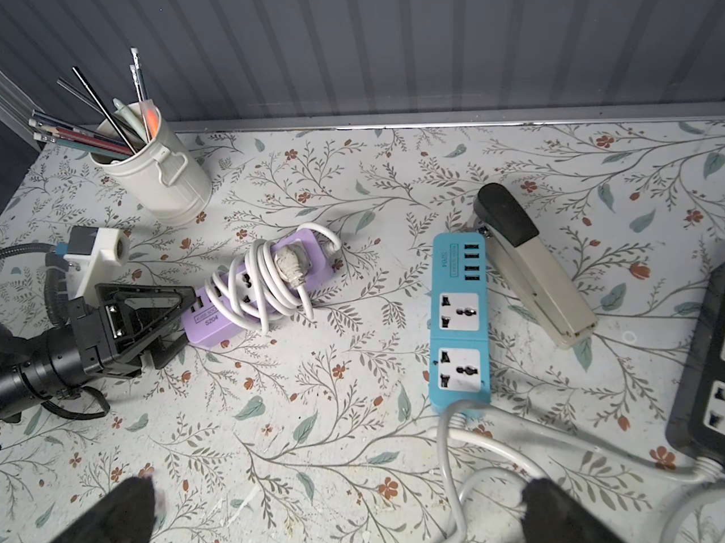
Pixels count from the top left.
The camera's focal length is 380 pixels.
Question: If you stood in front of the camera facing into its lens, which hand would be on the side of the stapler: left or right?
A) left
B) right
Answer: A

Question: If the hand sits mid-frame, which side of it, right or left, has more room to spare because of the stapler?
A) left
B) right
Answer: A

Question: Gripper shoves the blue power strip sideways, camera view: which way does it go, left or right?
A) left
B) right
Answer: B

